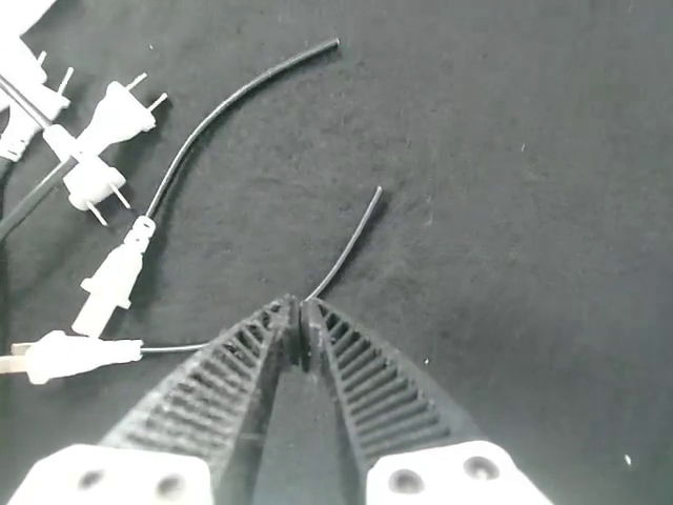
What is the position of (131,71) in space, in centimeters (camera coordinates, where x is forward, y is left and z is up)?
(24.3, 10.1, 8.8)

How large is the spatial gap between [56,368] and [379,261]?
0.133 m

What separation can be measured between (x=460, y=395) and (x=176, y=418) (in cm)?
12.8

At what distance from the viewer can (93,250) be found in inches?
8.44

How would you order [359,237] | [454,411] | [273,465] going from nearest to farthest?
1. [454,411]
2. [273,465]
3. [359,237]

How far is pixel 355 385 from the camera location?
9.8 centimetres

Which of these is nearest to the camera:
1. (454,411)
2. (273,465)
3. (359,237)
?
(454,411)

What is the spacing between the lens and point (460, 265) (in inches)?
7.87

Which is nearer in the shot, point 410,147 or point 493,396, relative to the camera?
point 493,396

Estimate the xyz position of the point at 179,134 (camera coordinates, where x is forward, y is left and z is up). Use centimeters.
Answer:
(23.0, 7.3, 5.3)

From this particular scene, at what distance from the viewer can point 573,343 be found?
187 mm

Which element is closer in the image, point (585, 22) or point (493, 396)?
point (493, 396)

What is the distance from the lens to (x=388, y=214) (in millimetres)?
209

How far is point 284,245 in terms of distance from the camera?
0.208m

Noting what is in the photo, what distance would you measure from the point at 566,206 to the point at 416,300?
7.6 centimetres

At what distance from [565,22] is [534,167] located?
0.265ft

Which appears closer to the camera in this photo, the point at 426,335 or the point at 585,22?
the point at 426,335

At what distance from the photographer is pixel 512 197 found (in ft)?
0.681

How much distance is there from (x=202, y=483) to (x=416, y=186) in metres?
0.164

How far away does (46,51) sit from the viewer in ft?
0.825

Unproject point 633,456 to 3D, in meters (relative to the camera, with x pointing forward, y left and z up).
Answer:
(0.174, -0.111, -0.077)

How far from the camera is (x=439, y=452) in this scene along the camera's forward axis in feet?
0.256

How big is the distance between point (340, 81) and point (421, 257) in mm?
96
